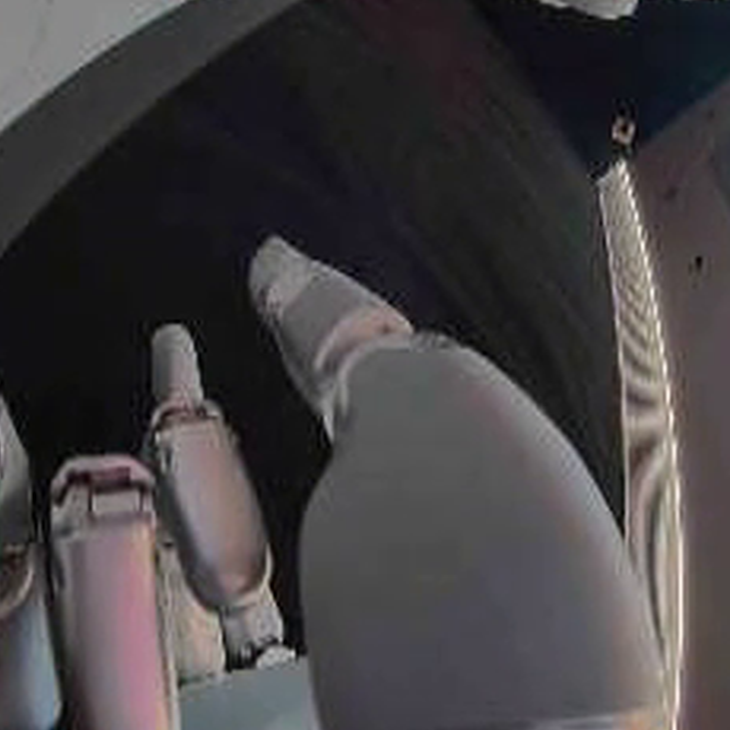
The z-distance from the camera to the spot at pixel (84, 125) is 0.258m.
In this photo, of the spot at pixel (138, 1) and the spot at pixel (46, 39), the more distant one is the spot at pixel (138, 1).
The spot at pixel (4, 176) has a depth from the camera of 0.198m.
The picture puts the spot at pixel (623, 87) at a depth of 2.421m.
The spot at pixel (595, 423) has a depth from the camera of 1.360m.
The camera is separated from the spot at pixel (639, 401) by 1.636m.
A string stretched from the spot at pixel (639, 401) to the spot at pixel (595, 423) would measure 0.469m.
